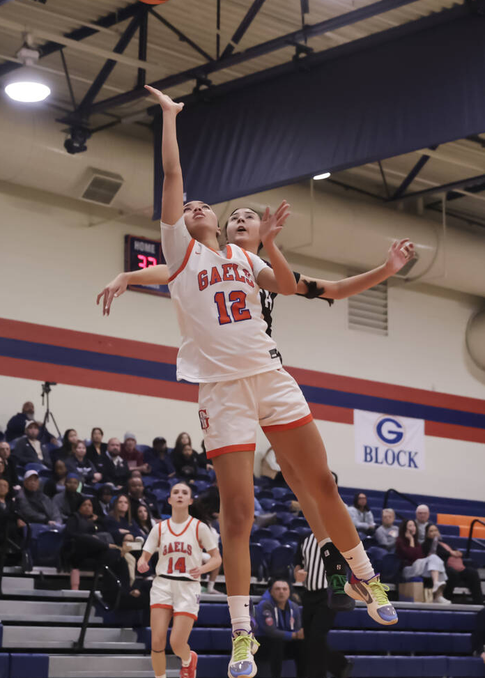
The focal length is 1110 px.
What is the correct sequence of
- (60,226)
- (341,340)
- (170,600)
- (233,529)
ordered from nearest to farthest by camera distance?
(233,529), (170,600), (60,226), (341,340)

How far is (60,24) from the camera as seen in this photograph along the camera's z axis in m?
16.9

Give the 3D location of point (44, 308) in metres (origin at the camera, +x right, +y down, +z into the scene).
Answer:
(-3.37, -0.52, 18.86)

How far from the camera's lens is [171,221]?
18.5ft

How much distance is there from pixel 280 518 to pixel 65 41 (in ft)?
26.0

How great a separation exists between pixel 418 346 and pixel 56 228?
9010 mm

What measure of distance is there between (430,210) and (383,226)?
283cm

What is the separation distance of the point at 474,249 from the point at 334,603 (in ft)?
57.8

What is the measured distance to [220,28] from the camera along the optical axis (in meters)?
16.3

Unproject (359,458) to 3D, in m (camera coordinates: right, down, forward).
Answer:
(2.39, 2.43, 22.51)

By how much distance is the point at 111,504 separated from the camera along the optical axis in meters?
14.7

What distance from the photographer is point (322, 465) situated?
5626 mm

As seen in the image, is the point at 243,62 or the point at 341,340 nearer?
the point at 243,62

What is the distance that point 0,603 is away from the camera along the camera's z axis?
42.4 feet

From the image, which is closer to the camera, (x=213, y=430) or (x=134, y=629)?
(x=213, y=430)

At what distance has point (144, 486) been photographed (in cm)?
1670

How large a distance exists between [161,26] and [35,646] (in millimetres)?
9261

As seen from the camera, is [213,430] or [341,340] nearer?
[213,430]

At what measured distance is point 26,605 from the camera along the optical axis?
42.7 ft

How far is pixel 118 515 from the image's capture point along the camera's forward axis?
46.9 ft

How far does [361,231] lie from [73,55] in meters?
6.39

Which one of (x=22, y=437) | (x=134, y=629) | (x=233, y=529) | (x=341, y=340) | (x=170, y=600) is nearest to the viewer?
(x=233, y=529)

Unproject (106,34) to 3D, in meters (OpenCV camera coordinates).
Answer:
(-2.06, -4.62, 16.84)
